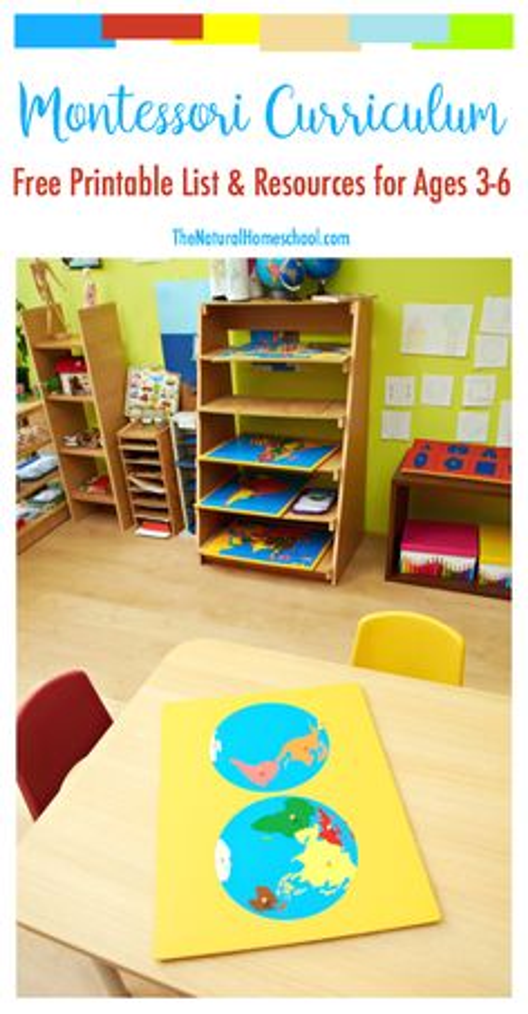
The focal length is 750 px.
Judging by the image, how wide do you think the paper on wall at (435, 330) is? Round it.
0.3 m
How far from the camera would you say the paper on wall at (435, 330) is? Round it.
3.0 m
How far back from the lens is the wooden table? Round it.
1.5 m
